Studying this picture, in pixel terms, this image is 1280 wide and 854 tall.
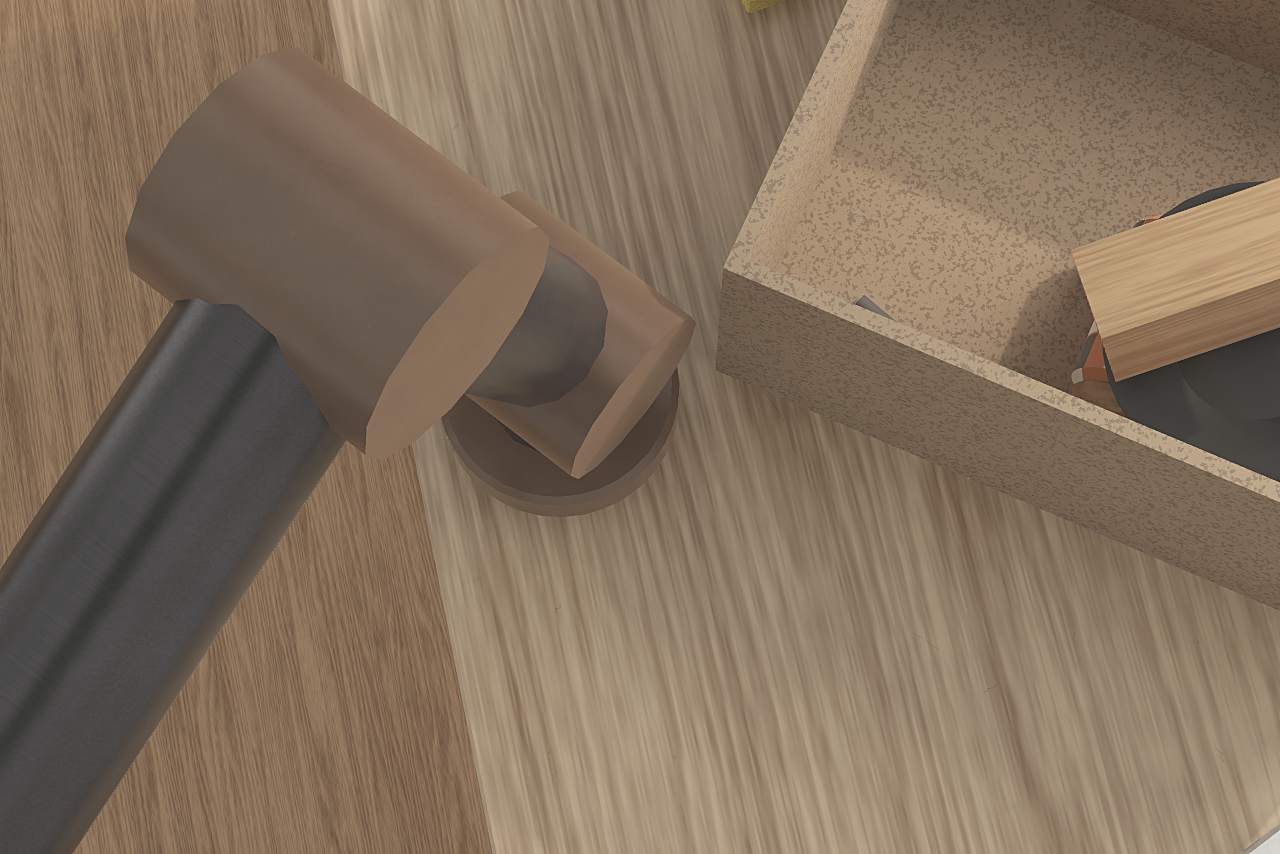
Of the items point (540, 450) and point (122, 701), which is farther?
point (540, 450)

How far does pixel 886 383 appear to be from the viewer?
43.13 inches

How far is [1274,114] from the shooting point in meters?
1.24

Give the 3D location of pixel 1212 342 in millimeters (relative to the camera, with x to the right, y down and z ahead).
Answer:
(283, -42, 1073)

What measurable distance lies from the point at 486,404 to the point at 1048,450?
280 millimetres

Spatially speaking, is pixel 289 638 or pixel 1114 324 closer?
pixel 1114 324

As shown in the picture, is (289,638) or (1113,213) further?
(289,638)

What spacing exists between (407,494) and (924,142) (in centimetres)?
78.7

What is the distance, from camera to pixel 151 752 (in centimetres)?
184.0

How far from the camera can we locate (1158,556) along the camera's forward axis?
3.835ft

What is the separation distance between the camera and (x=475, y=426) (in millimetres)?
1161

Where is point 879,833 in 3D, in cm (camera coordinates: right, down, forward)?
(12.5, 21.3, 113.7)

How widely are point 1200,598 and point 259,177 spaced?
2.123 ft

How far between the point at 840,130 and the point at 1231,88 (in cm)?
22.6

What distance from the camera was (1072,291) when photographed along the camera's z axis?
3.972 ft

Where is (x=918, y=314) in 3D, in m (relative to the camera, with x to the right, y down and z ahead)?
(0.155, -0.063, 1.208)

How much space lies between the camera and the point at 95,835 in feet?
5.98

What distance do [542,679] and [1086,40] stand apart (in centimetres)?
48.1

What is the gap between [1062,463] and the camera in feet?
3.58

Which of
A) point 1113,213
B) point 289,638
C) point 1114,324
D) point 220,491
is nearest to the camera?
point 220,491

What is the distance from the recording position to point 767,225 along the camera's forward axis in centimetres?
106.6

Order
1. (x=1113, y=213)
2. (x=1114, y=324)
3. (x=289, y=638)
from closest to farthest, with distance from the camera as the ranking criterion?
1. (x=1114, y=324)
2. (x=1113, y=213)
3. (x=289, y=638)

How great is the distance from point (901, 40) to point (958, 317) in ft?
0.56
